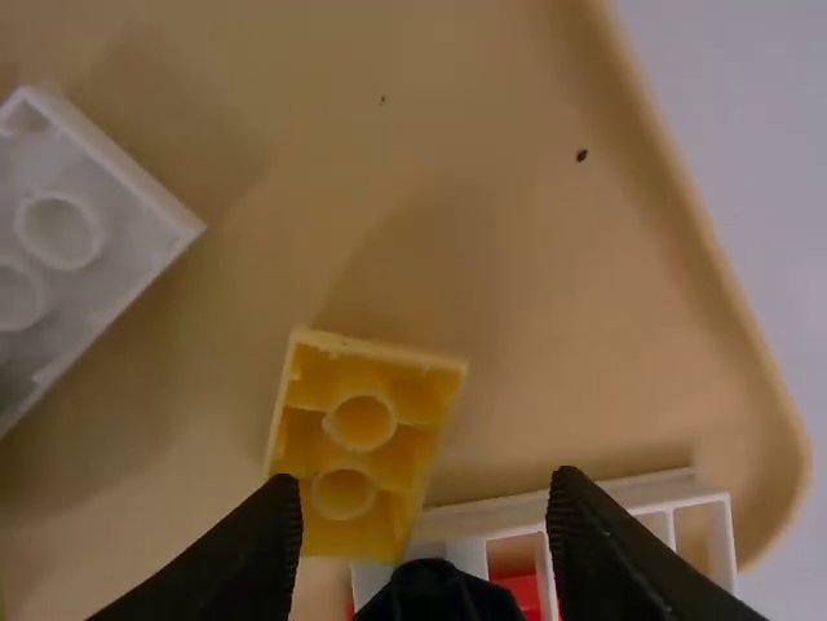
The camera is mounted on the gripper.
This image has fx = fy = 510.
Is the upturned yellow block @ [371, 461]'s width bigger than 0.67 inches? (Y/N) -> Y
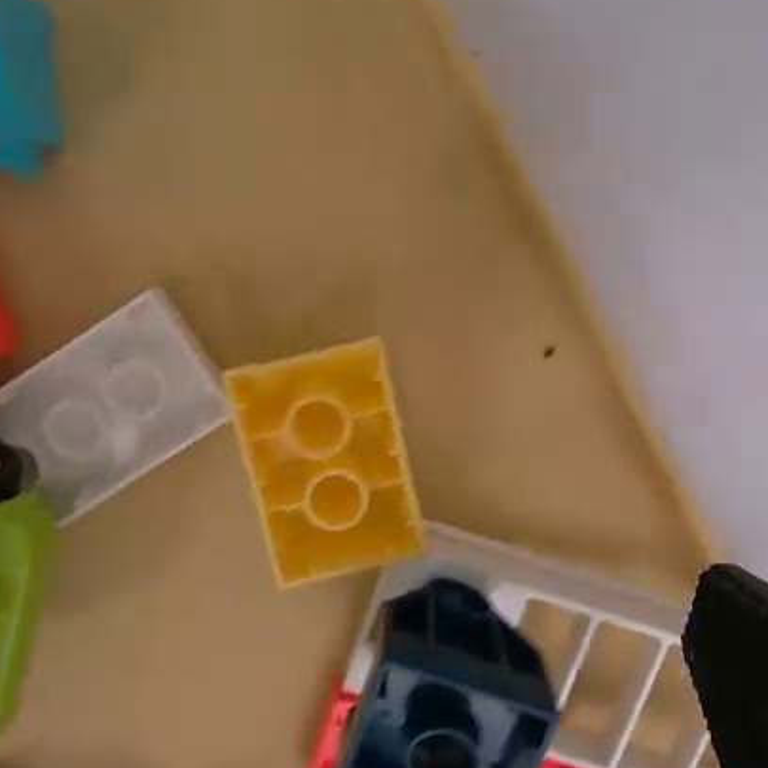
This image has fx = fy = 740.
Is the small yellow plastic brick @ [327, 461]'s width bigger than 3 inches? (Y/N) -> N
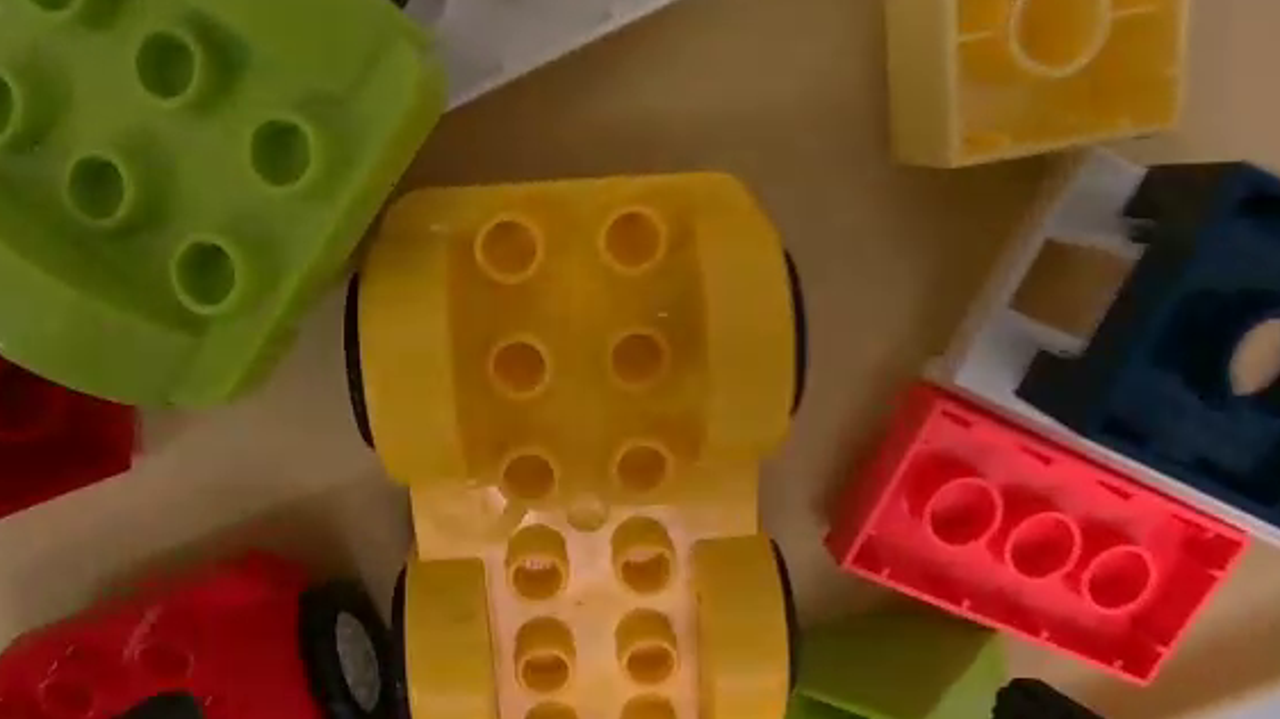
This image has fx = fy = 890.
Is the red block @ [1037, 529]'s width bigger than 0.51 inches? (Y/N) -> Y
